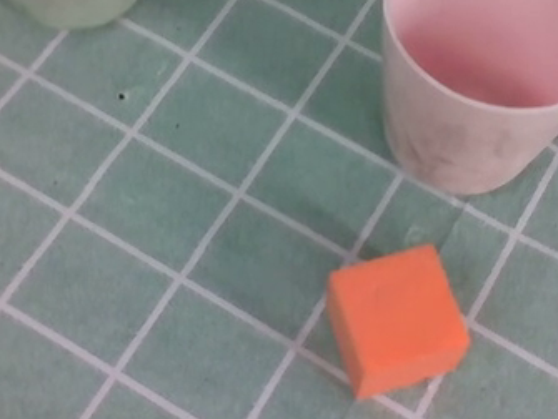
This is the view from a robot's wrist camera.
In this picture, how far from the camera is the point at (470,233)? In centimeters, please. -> It's 38.2 cm away.
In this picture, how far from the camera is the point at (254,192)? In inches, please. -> About 15.2 in.
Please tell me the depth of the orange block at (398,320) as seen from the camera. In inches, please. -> About 12.9 in from the camera.
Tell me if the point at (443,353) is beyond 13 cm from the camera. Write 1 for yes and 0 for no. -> 1
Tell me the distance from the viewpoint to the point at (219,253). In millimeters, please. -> Roughly 375 mm.
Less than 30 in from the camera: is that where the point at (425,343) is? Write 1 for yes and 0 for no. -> 1
